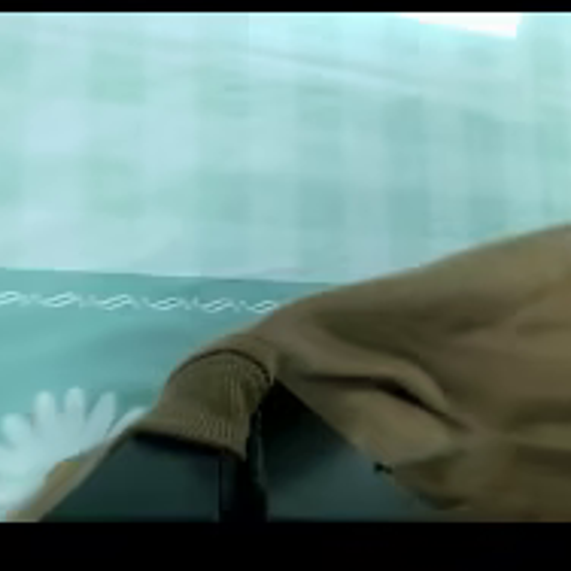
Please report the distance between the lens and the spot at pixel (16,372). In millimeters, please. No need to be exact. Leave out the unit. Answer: 427
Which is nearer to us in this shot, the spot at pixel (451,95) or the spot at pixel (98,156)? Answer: spot at pixel (98,156)
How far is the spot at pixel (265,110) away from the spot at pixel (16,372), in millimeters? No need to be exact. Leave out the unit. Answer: 258
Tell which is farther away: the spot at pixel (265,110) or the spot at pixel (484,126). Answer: spot at pixel (484,126)
